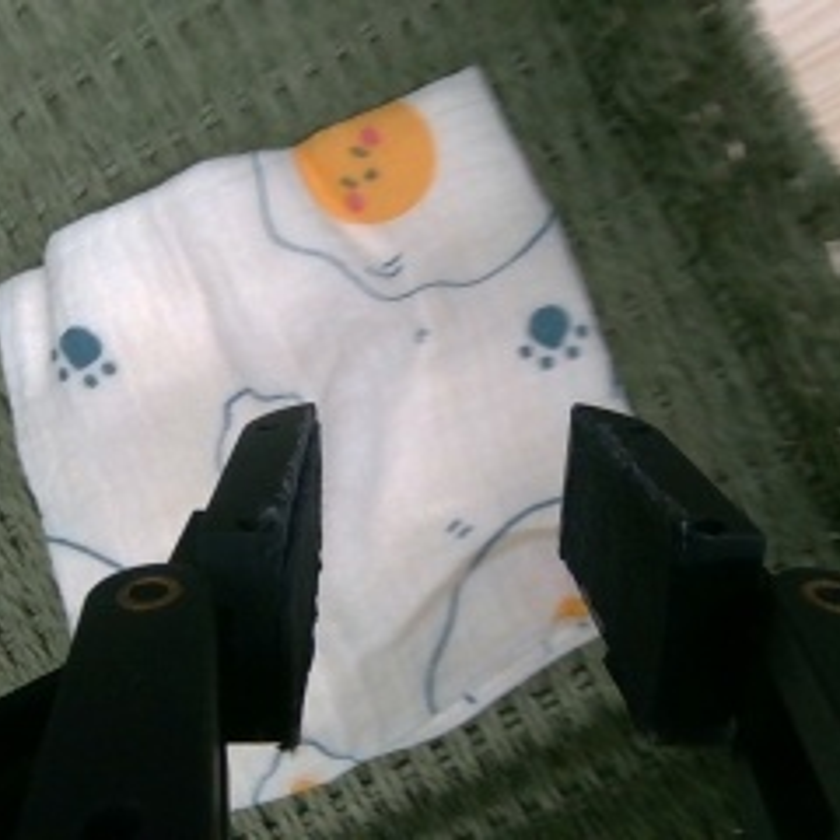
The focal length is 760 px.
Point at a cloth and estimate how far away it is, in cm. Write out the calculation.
Pixel: (337, 271)
Edges: (221, 164), (429, 736)
Apparent size = sqrt((429 - 221)^2 + (736 - 164)^2) = 609 px
Physical size ≈ 14.9 cm
Distance = focal length * physical size / apparent size = 760 * 14.9 / 609 = 18.6 cm
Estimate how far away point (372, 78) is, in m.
0.199
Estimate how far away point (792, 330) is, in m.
0.171
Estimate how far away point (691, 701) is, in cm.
7.5
